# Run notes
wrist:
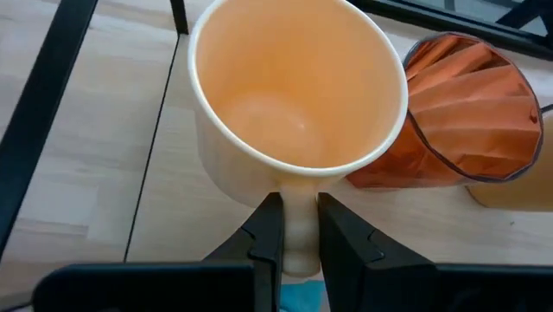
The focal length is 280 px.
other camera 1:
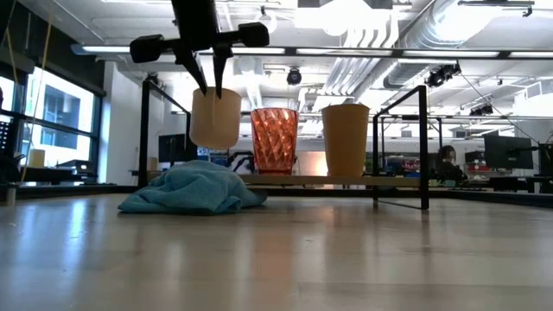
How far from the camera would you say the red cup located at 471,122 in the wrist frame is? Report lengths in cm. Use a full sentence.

The red cup located at 471,122 in the wrist frame is at a depth of 19.0 cm.

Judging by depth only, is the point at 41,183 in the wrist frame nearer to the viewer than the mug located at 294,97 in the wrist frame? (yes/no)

No.

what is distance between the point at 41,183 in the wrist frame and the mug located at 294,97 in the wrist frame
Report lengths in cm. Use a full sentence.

The direct distance between the point at 41,183 in the wrist frame and the mug located at 294,97 in the wrist frame works out to 23.0 cm.

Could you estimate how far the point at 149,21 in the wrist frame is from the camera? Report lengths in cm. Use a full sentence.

The range from the camera to the point at 149,21 in the wrist frame is 29.7 cm.

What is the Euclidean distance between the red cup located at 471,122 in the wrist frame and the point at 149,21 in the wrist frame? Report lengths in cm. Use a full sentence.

Taking depth into account, the red cup located at 471,122 in the wrist frame and the point at 149,21 in the wrist frame are 31.5 cm apart.

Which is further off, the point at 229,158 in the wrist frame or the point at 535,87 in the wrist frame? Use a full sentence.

In terms of distance to the camera, between the point at 229,158 in the wrist frame and the point at 535,87 in the wrist frame the larger belongs to the point at 535,87 in the wrist frame.

